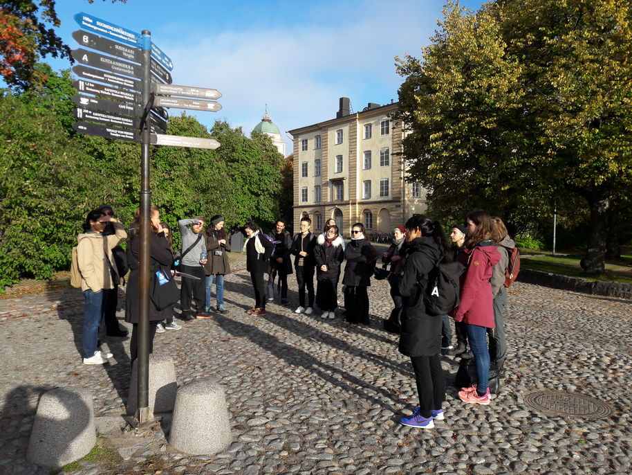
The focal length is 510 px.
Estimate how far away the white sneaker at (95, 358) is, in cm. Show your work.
Edge pixels: (83, 363), (103, 353)
Actual size across the line of sight ≈ 26.1 cm
Apparent size = √((103 − 83)² + (363 − 353)²) = 22 px
Depth = focal length × actual size ÷ apparent size = 510 × 26.1 ÷ 22 = 605.0 cm
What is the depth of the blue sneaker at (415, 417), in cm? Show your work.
Edge pixels: (400, 420), (433, 424)
Actual size across the line of sight ≈ 27.2 cm
Apparent size = √((433 − 400)² + (424 − 420)²) = 33 px
Depth = focal length × actual size ÷ apparent size = 510 × 27.2 ÷ 33 = 420.4 cm
